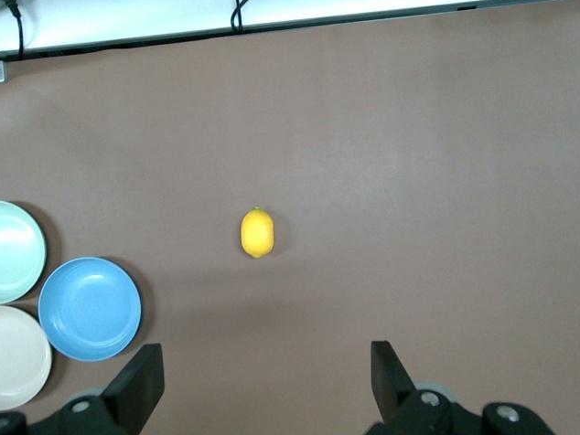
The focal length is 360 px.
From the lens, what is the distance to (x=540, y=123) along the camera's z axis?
656 mm

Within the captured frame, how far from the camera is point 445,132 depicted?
0.66 m

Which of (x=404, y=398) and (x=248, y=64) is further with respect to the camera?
(x=248, y=64)

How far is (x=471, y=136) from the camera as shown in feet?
2.17

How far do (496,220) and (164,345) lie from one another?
0.68m

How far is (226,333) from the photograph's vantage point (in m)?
0.69

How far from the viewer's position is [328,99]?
0.67 meters

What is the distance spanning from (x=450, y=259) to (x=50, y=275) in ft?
2.51

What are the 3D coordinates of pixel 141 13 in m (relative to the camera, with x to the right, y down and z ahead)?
(-0.290, -0.400, 0.687)

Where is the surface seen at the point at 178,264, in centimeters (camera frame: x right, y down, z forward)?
(-21.6, 9.2, 68.9)

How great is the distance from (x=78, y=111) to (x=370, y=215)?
609mm

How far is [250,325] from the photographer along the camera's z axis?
684 millimetres

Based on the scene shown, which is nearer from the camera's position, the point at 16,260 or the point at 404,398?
the point at 404,398

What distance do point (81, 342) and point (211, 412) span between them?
0.952ft

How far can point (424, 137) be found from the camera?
0.67 metres

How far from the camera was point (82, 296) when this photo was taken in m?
0.69

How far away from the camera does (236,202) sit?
68.3 cm

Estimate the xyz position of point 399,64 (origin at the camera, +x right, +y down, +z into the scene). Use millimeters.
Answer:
(207, -290, 666)

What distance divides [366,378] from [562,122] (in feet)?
2.00

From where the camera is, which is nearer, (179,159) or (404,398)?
(404,398)

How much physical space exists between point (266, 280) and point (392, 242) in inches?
9.88
